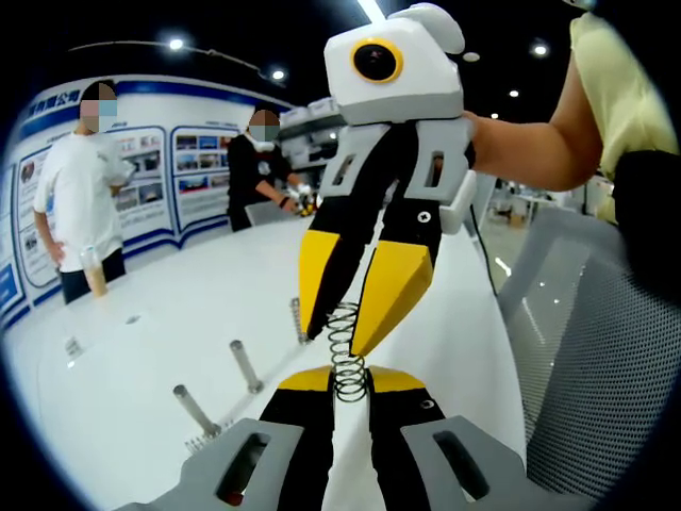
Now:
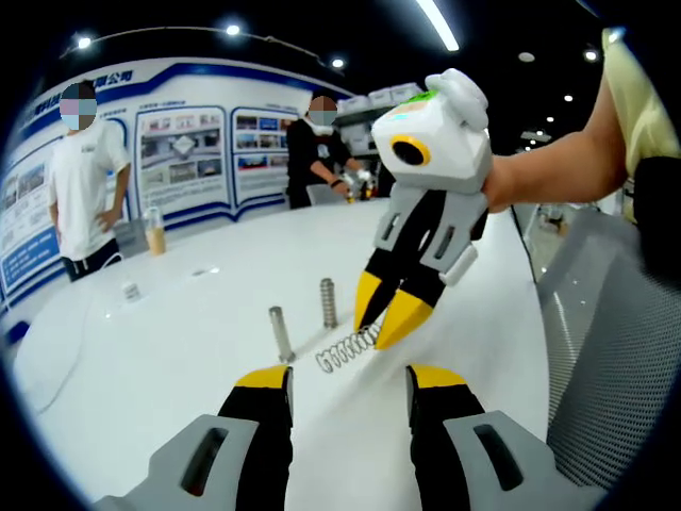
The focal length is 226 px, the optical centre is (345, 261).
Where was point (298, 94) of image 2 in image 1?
[239, 109]
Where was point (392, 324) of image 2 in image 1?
moved
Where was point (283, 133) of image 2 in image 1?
[223, 151]
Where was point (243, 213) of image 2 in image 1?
[186, 239]
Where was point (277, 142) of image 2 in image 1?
[217, 161]
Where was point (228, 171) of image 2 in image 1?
[169, 196]
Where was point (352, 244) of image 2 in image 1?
[287, 271]
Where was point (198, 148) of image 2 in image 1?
[139, 173]
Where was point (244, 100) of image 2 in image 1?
[184, 119]
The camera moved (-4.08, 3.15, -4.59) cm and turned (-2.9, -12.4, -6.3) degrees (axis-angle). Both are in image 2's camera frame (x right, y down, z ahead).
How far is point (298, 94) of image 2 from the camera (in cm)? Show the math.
Same point in image 1: (239, 109)
Lens distortion: too large to triangulate
Depth by eye ~ 232.0 cm
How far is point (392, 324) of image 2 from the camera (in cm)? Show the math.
Same point in image 1: it moved, so can't triangulate
Depth by eye ~ 14.6 cm
